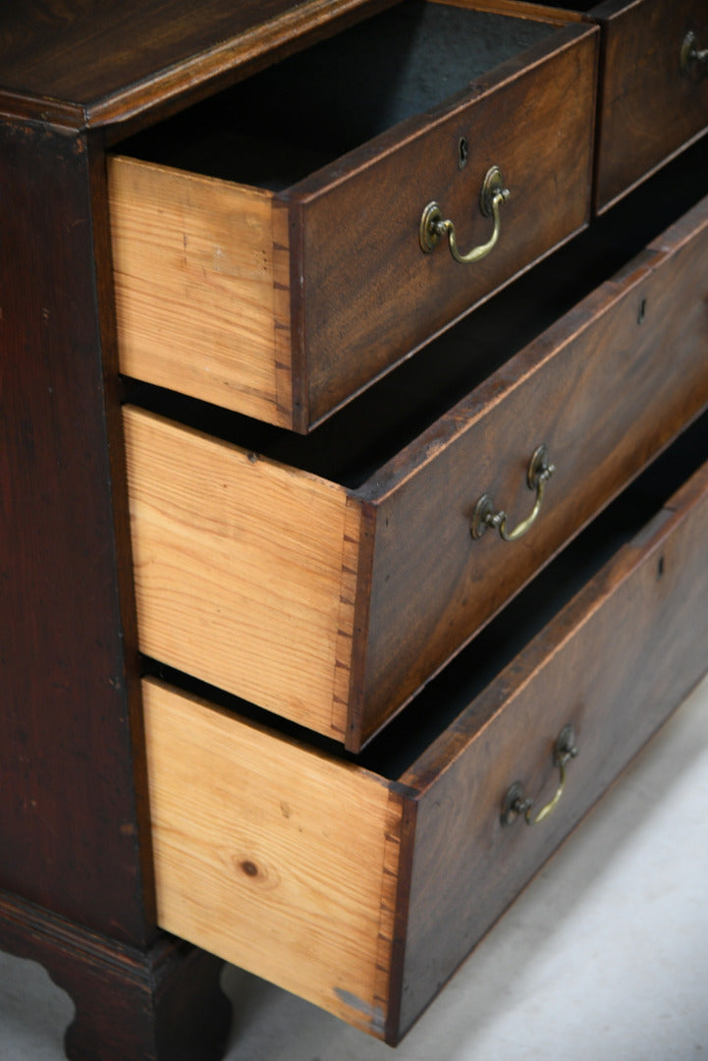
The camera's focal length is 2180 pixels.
What depth would a depth sensor at the camera report for the brass hardware at column 523, row 803 (m)? Number only.
Answer: 1.71
